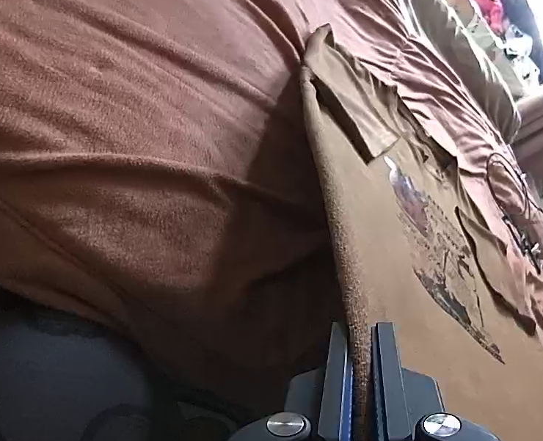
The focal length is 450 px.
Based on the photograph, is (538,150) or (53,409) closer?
(53,409)

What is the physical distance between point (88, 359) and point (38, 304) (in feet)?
0.122

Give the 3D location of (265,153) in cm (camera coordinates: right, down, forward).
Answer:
(-0.5, -5.1, 34.3)

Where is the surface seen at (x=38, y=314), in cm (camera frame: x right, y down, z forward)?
(-11.8, 4.6, 20.2)

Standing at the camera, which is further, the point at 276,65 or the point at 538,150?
the point at 538,150

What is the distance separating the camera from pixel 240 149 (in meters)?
0.323

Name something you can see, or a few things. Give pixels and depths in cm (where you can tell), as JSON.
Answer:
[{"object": "tan printed cotton T-shirt", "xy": [428, 266]}, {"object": "rust-brown bedspread", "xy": [98, 61], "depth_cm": 25.2}]

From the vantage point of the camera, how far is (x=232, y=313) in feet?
0.829

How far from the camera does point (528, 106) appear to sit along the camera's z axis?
1731mm

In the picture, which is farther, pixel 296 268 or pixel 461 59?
pixel 461 59

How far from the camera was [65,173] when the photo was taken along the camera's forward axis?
0.206m

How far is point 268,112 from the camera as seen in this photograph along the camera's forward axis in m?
0.382

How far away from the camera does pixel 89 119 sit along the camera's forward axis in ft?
0.741

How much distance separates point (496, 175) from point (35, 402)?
1.083 meters

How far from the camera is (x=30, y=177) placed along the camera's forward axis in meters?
0.195

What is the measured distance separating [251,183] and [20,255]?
0.164 m

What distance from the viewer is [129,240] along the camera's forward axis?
0.223 m

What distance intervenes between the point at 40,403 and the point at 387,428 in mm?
161
